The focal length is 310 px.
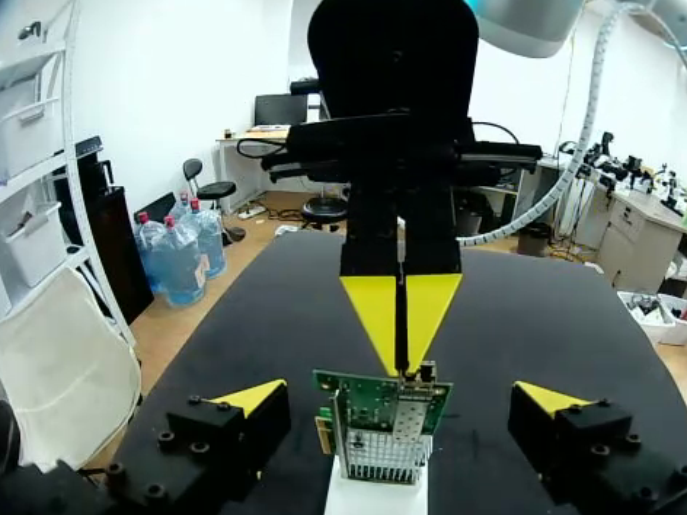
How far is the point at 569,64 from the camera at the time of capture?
1786 millimetres

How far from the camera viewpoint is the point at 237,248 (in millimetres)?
2238

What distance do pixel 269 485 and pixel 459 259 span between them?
9.44 inches

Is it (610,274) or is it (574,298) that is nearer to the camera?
(574,298)

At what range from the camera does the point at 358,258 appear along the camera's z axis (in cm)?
11.5

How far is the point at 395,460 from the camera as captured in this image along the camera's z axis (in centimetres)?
15.6

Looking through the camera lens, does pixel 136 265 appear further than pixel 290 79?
No

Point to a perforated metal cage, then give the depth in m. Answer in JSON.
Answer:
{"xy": [384, 460], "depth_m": 0.158}

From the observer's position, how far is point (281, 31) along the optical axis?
253.7 cm

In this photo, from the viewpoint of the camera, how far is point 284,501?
18.9 cm

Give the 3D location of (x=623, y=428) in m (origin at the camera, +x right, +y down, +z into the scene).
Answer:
(0.074, 0.047, 0.047)

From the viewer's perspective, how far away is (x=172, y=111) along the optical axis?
1886mm

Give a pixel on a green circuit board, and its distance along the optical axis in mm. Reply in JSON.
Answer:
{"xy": [384, 412], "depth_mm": 141}

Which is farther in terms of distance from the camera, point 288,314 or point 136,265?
point 136,265

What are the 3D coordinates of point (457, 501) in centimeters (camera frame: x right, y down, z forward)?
(8.3, 20.0, 17.8)

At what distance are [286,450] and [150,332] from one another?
159.4cm

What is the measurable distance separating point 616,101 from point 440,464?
3.299m

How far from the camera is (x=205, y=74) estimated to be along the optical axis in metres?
2.070

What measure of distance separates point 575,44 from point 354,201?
3247 millimetres
